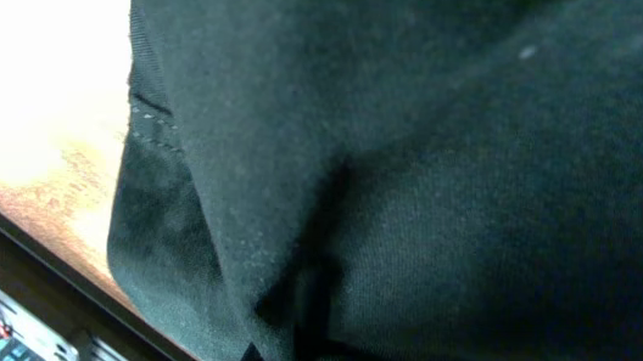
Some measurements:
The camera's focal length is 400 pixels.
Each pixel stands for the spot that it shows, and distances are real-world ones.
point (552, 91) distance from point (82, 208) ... 16 cm
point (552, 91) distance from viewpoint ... 6 cm
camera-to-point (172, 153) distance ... 11 cm
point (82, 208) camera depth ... 15 cm
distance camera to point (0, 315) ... 19 cm
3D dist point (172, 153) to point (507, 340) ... 9 cm
